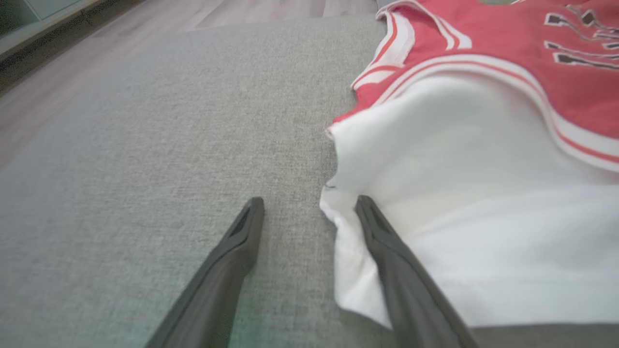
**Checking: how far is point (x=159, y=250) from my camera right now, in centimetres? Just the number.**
9.6

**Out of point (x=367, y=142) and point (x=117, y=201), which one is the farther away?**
point (x=117, y=201)

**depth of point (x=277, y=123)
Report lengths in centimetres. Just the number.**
13.3

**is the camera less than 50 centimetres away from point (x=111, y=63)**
no

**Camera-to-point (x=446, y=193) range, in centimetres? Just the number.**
9.1

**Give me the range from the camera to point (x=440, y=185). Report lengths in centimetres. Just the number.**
9.1

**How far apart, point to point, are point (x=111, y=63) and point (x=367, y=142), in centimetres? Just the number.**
152.5

